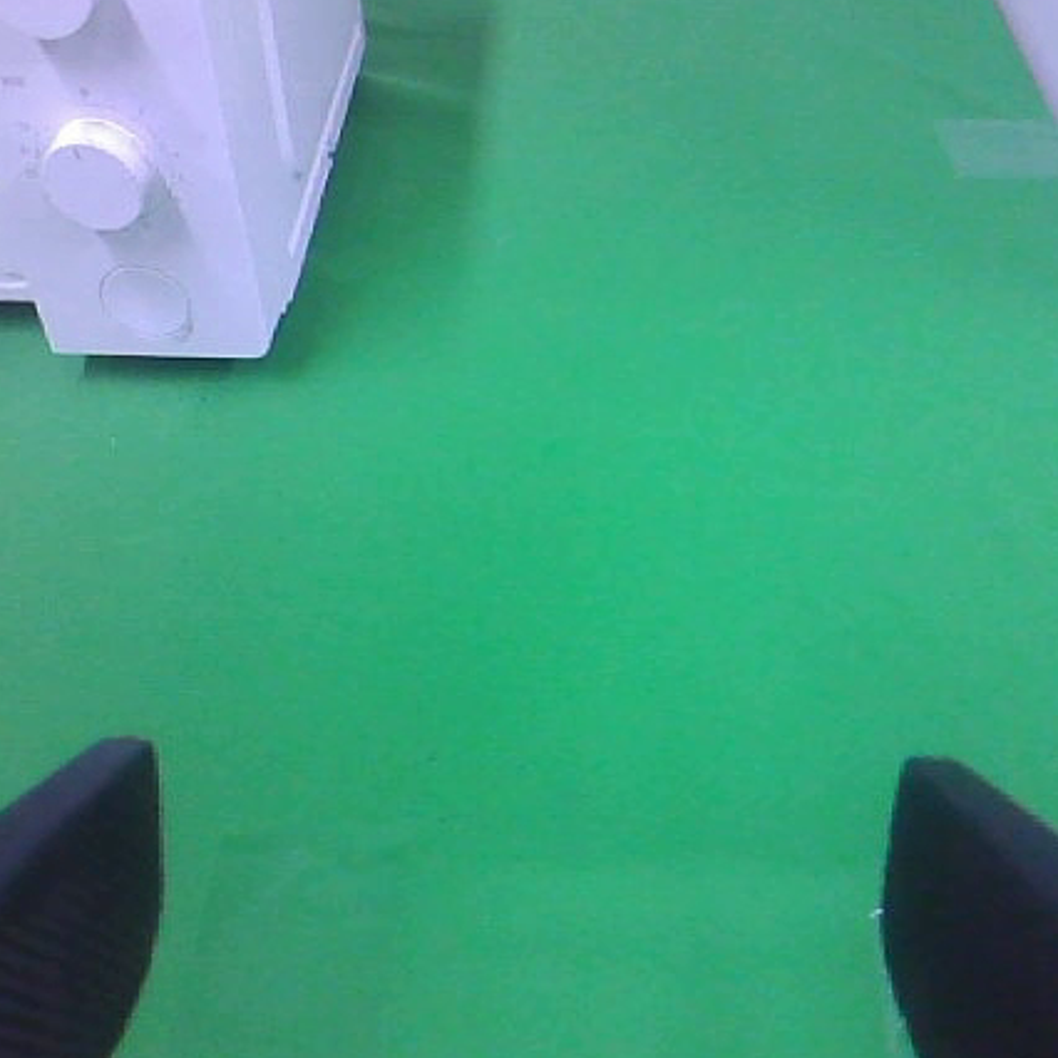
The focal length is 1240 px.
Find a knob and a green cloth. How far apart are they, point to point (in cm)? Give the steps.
Knob: pixel (98, 172), depth ~ 43.9 cm
Green cloth: pixel (716, 445), depth ~ 50.5 cm
Offset in the image plane ~ 24.5 cm
Depth offset = 50.5 - 43.9 = 6.6 cm
Total distance = sqrt(offset in the image plane**2 + depth offset**2) = sqrt(24.5**2 + 6.6**2) = 25.4 cm
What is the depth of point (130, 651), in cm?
43.6
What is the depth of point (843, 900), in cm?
37.5
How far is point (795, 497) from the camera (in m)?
0.48
